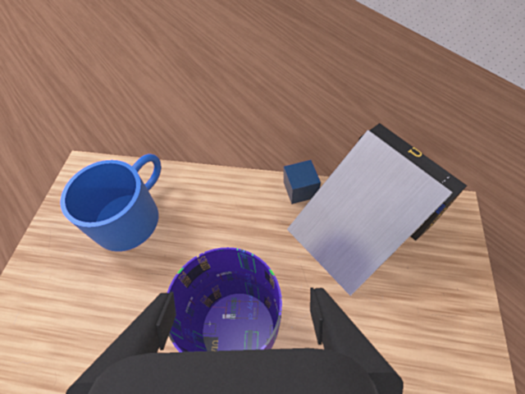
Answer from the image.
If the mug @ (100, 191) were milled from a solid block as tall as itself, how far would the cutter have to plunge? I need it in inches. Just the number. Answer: 2.7
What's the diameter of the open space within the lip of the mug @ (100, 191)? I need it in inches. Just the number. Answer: 3.1
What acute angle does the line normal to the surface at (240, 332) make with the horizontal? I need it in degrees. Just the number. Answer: 90
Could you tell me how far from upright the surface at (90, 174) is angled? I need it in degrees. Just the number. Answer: 0
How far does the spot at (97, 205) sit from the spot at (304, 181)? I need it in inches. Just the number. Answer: 10.6
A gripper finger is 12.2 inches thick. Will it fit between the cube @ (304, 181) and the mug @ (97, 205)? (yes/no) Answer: no
